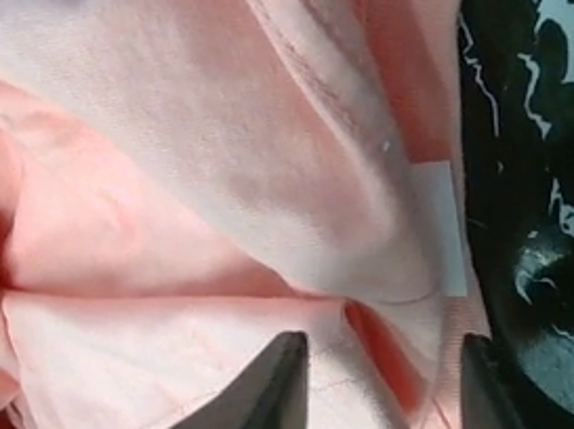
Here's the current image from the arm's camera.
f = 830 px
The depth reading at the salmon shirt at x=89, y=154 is 8.6 in.
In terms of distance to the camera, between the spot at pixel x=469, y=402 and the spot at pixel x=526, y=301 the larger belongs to the spot at pixel x=526, y=301.
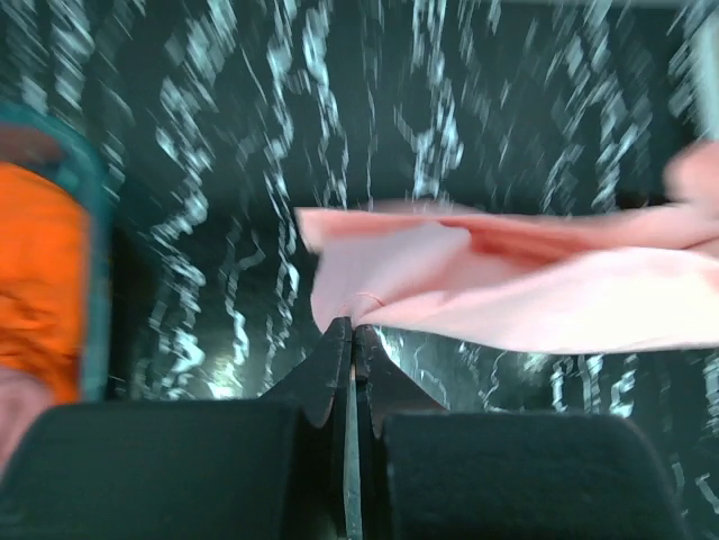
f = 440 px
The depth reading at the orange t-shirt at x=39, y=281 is 15.3 in.
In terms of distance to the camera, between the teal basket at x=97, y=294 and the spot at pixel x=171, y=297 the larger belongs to the spot at pixel x=171, y=297.
